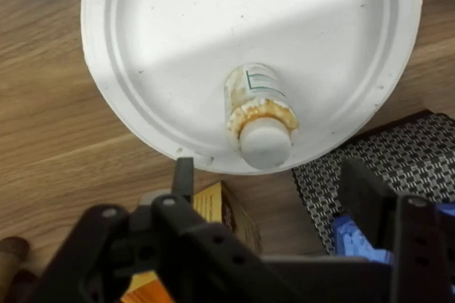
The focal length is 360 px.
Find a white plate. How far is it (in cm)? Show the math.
Pixel: (194, 9)
Endpoints: (86, 60), (408, 60)
Apparent size = 408 - 86 = 322 px
Actual size ≈ 21.7 cm
Depth = focal length × actual size / apparent size = 360 × 21.7 / 322 = 24.3 cm
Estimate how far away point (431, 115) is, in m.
0.263
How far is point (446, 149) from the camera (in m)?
0.228
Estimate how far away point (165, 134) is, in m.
0.283
